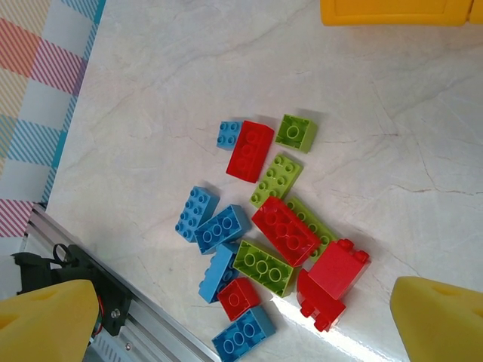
Relative to the hand, does the small blue brick at (200, 207) fall on the left or right?
=> Left.
Advance the TCP 10 cm along its approach direction: would it remain short of the small blue brick at (200, 207)?
=> Yes.
The green lego at (253, 262) — how far ahead of the fingertips along the approach axis?
=> 16.7 cm.
